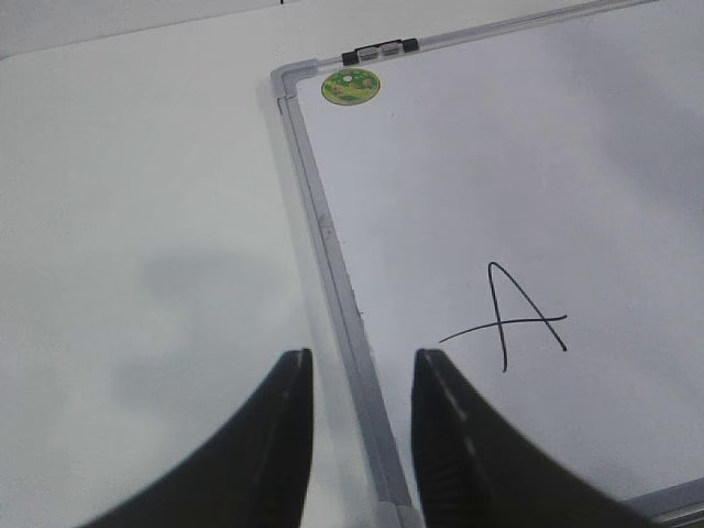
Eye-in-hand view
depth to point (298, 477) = 10 cm.
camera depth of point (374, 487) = 32 cm.
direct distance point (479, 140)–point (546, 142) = 6 cm.
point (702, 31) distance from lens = 60 cm.
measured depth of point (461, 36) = 63 cm.
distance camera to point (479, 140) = 51 cm.
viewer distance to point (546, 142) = 50 cm.
